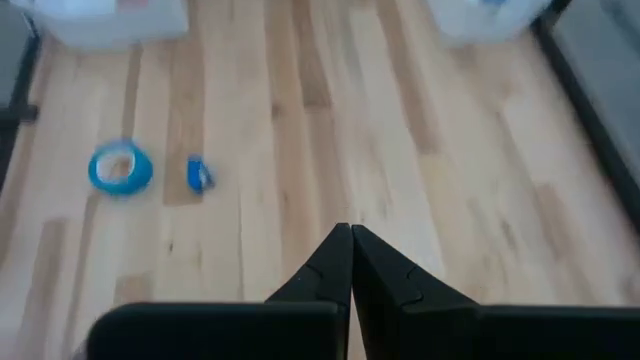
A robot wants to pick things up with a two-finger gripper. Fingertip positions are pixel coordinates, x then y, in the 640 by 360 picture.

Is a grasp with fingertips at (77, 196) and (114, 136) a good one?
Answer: No

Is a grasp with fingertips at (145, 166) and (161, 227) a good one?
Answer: No

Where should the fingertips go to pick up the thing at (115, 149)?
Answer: [[97, 199], [151, 148]]

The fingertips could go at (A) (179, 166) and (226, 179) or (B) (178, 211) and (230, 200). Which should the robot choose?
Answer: A

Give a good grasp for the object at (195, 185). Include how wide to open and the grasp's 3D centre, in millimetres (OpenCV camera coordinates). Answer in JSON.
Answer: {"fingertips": [[182, 181], [220, 173]], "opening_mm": 45, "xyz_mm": [-141, -4, 386]}

